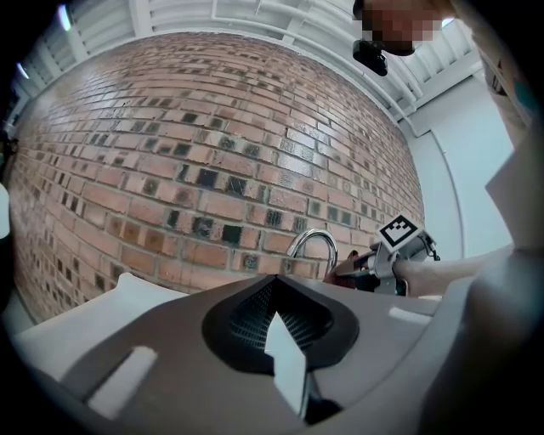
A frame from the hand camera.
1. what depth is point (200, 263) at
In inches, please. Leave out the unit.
10.6
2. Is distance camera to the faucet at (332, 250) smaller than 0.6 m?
Yes
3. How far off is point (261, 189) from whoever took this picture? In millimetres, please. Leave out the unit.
342
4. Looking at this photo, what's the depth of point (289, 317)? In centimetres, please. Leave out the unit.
8.7
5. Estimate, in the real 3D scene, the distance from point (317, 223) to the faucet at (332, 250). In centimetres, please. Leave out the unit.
10.8
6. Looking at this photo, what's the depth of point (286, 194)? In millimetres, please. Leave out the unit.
362
